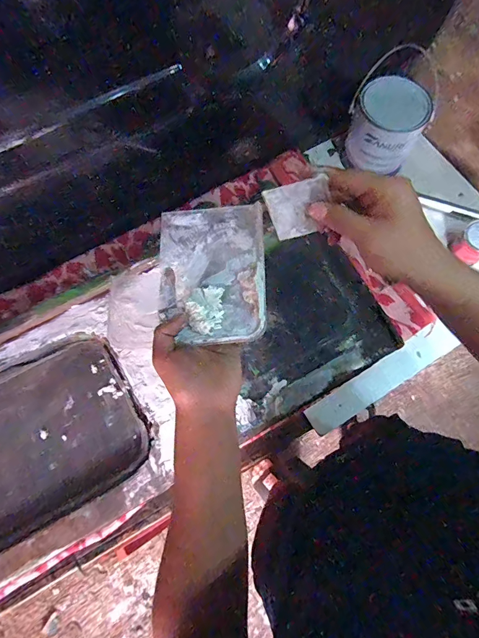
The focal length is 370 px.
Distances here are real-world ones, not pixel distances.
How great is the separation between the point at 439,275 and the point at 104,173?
0.657 meters

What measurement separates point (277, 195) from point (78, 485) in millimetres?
560

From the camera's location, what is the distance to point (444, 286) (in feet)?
1.022

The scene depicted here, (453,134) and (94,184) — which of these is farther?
(453,134)

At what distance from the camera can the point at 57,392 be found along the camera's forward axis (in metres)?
0.640

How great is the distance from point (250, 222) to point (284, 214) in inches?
2.61

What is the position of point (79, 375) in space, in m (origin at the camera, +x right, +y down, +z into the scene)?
(-0.282, 0.100, 0.649)

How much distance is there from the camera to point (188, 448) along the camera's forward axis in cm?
34.8

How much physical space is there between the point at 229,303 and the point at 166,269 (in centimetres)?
8.2

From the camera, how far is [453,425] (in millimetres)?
1322

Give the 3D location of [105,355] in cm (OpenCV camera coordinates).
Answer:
(-23.6, 6.5, 65.0)

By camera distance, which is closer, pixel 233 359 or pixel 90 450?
pixel 233 359

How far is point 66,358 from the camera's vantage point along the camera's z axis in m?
0.650

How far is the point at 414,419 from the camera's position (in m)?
1.329

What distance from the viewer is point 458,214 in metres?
0.806

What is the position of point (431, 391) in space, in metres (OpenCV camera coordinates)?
(0.704, 0.265, 1.354)

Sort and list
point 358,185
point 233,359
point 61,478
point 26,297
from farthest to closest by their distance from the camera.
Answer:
point 26,297, point 61,478, point 233,359, point 358,185

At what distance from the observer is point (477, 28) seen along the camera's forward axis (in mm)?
683

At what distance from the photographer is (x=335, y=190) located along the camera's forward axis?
31.2cm

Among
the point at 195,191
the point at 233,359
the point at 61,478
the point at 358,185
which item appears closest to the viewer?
the point at 358,185

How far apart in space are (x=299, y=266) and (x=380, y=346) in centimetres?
20.7

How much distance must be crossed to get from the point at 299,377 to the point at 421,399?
91.1 cm

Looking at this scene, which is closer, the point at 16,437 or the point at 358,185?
the point at 358,185
